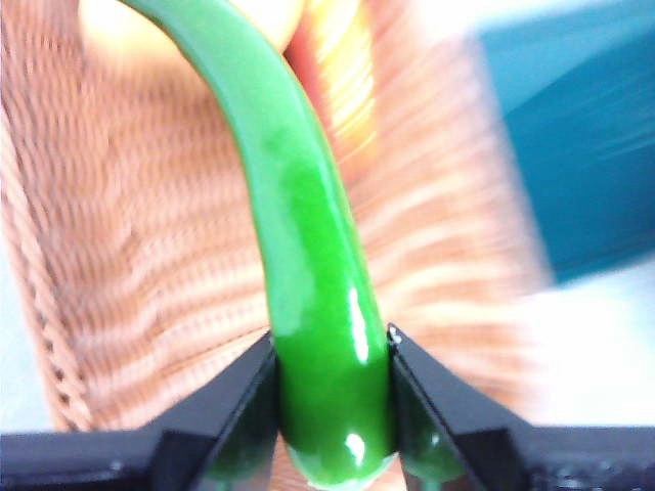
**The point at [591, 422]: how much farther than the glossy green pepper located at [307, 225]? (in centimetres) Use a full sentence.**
Subtracting the depth of the glossy green pepper located at [307, 225] from that of the point at [591, 422] gives 18.5 cm.

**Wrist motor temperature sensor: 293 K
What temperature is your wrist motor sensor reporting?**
My wrist motor sensor is reporting 293 K.

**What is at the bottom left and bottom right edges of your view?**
Your dark gripper fingers

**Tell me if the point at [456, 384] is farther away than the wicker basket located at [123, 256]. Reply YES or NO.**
NO

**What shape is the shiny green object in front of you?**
Long and curved

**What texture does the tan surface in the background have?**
Woven, with wavy ridges

